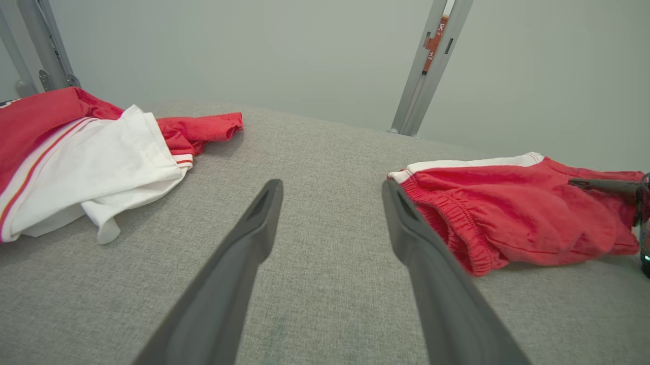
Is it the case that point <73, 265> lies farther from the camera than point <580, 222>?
No
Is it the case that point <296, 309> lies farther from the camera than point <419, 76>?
No
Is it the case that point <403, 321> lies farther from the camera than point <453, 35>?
No
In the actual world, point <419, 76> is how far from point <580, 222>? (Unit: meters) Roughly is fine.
Just about 0.54 meters.
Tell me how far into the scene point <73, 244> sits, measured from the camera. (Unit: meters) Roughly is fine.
About 0.18 meters from the camera.
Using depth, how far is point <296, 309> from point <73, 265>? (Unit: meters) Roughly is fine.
About 0.16 meters apart.
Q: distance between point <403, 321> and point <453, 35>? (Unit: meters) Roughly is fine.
I get 0.65 meters.
